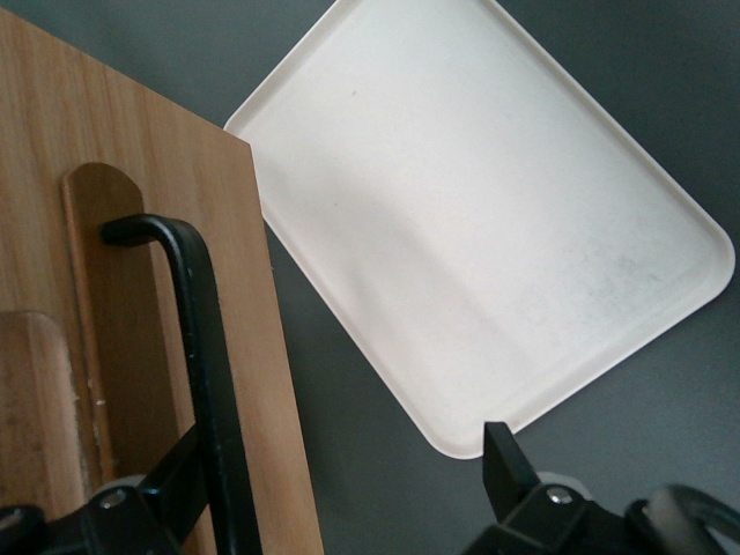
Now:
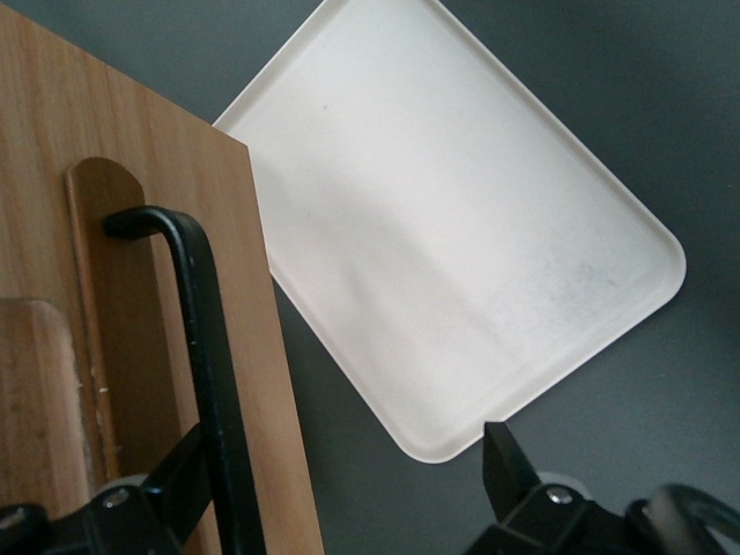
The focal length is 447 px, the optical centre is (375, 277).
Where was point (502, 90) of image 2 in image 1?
[542, 75]
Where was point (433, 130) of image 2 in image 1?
[467, 116]
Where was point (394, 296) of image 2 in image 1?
[424, 288]
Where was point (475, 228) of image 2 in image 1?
[511, 219]
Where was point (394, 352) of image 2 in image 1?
[424, 345]
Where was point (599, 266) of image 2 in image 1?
[641, 260]
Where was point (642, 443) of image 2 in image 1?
[682, 443]
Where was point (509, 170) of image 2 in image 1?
[547, 159]
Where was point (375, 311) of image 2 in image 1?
[404, 303]
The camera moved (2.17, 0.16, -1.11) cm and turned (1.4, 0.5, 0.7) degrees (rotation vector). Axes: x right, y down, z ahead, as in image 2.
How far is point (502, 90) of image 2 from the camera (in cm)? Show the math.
In image 1: (542, 75)
Lens distortion: small
With the camera's turn undone = (542, 75) rotated by (-1.4, -0.5, -0.7) degrees = (533, 87)
Parallax in x = 533 − 502 = 31 px
Pixels from centre = 533 − 375 = 158 px
Depth = (focal length × move right − pixels from centre × move ahead) / parallax = (447 × 2.17 − 158 × (-1.11)) / 31 = (969.99 − (-175.38)) / 31 = 1145.37 / 31 = 36.9 cm
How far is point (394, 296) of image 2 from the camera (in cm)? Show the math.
In image 1: (424, 288)
Lens distortion: small
With the camera's turn undone = (424, 288) rotated by (-1.4, -0.5, -0.7) degrees = (420, 298)
Parallax in x = 420 − 394 = 26 px
Pixels from centre = 420 − 375 = 45 px
Depth = (focal length × move right − pixels from centre × move ahead) / parallax = (447 × 2.17 − 45 × (-1.11)) / 26 = (969.99 − (-49.95)) / 26 = 1019.94 / 26 = 39.2 cm
